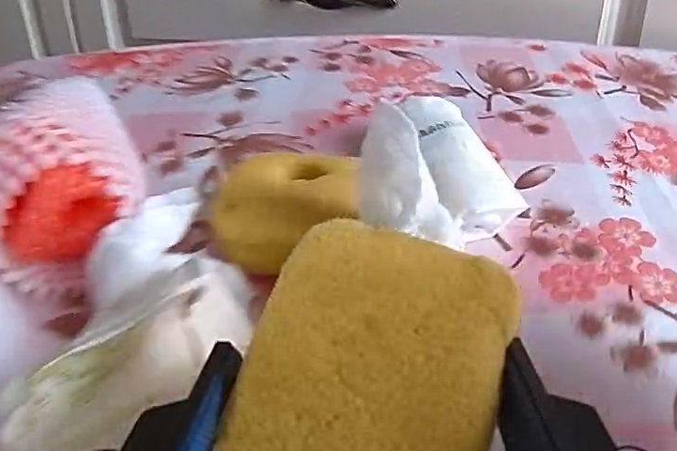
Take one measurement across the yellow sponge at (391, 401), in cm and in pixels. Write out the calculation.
Actual size: about 4.8 cm
Edges: (246, 357), (492, 432)
Size in the image = sqrt((492 - 246)^2 + (432 - 357)^2) = 257 px
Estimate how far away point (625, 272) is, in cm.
24.5
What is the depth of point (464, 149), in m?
0.274
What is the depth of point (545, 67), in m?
0.419
